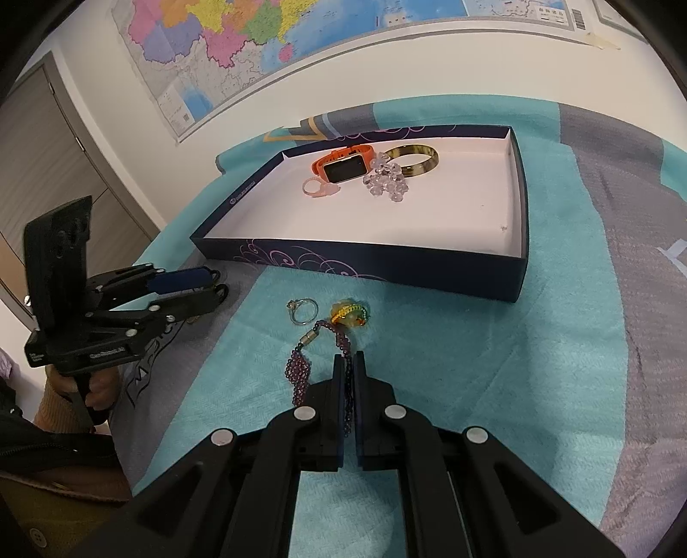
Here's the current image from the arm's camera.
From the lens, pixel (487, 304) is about 12.2 centimeters away.
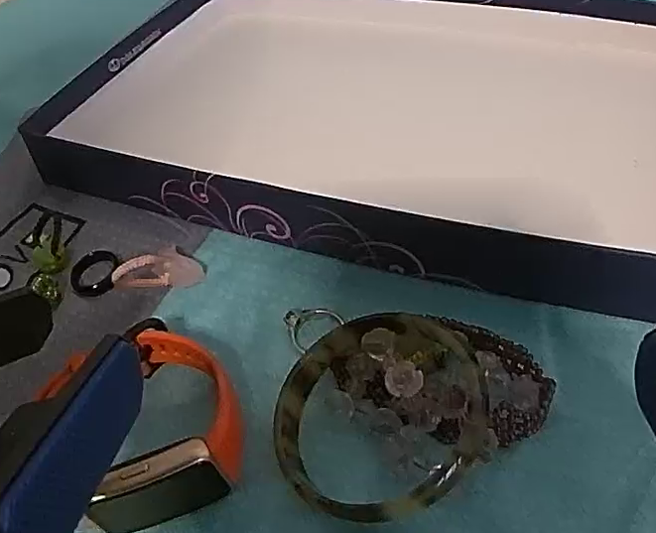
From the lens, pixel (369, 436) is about 17.4 centimeters away.
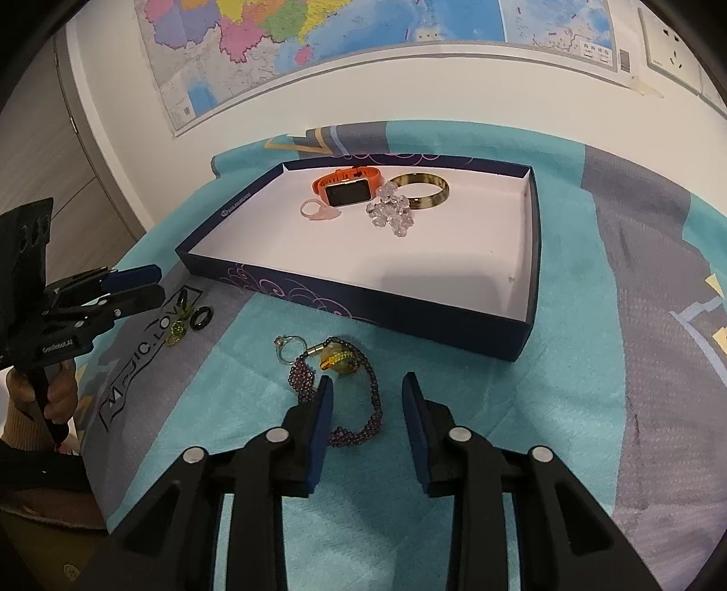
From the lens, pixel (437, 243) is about 19.2 centimeters away.
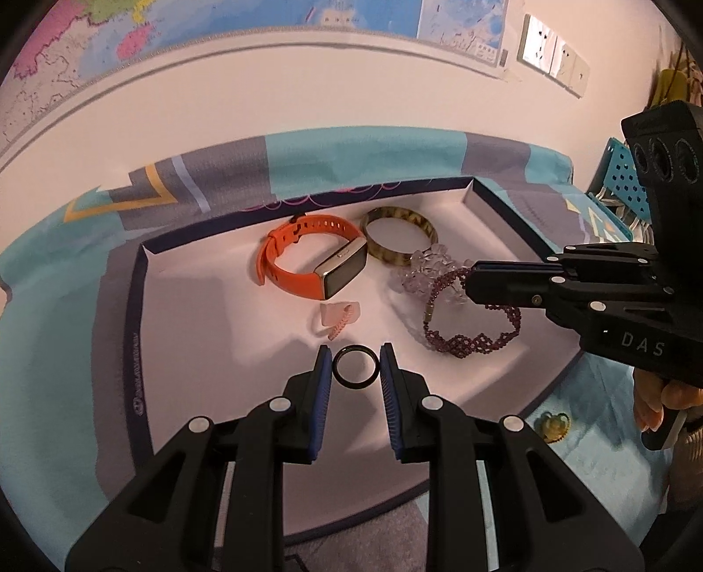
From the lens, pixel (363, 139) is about 25.7 centimeters away.
